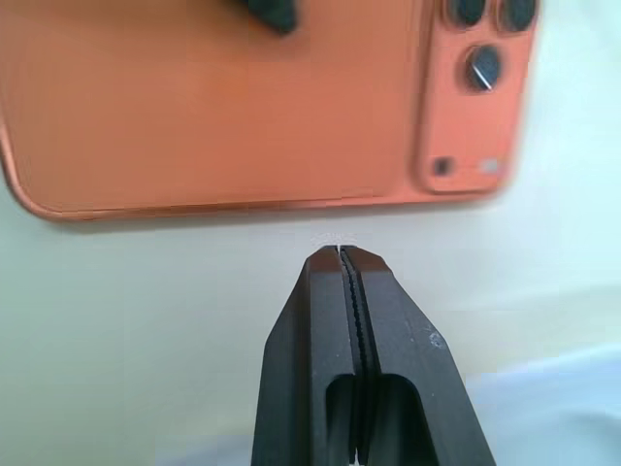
Let me know the depth of pixel x=504, y=58.
17.4 centimeters

Are the camera and pixel x=407, y=64 separated by more than 20 centimeters? Write 1 for yes and 0 for no.
0

Am I right that pixel x=434, y=18 is closer to the camera than pixel x=416, y=351, or not? Write 1 for yes and 0 for no.
0

Looking at this photo, what's the depth of pixel x=421, y=319?
6.8 centimeters

